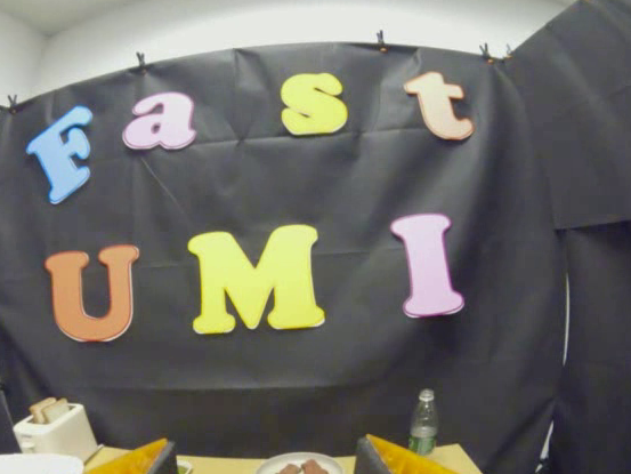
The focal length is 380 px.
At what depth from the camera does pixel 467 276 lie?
3.161ft

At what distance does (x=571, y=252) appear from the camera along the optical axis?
90.6cm

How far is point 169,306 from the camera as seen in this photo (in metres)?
0.923

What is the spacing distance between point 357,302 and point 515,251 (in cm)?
50.9

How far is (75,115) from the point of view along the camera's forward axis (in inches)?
39.61

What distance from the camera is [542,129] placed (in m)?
1.003

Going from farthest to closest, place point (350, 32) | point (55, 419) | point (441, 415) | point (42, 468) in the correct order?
point (350, 32)
point (441, 415)
point (55, 419)
point (42, 468)

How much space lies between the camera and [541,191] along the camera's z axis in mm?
1016

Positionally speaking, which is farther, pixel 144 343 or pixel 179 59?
pixel 179 59

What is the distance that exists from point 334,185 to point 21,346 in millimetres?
1111

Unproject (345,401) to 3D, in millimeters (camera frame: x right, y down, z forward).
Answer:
(90, 484, 876)

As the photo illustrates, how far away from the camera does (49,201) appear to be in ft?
3.108

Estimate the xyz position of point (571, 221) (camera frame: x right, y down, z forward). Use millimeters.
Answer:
(762, -97, 900)

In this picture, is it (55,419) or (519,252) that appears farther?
(519,252)

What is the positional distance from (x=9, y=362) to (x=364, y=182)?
1290 mm

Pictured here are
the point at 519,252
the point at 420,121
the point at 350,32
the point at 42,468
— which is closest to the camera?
the point at 42,468

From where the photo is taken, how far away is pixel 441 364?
90.5 cm

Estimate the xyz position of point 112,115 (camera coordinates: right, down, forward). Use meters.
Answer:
(-0.642, -0.493, 1.032)

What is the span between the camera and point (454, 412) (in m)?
0.870

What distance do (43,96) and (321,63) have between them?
101.3 centimetres

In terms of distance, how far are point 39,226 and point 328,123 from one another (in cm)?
97.5

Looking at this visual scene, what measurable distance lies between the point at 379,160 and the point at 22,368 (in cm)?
133.2

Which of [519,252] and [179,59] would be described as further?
[179,59]
